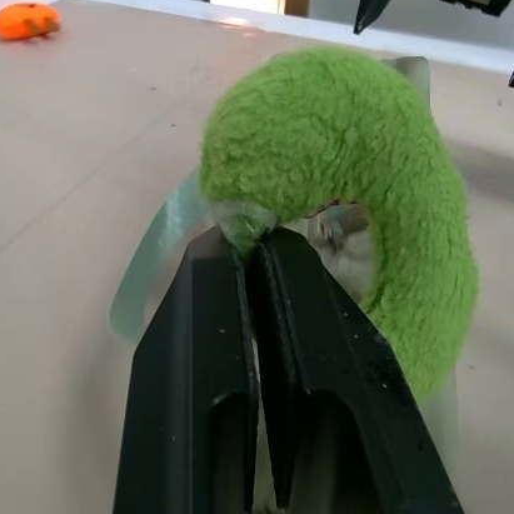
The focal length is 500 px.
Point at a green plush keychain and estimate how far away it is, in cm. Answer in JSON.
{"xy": [325, 125], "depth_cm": 8.1}
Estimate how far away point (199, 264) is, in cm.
7.7
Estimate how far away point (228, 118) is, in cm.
8.3
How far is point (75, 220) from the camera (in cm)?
36.9
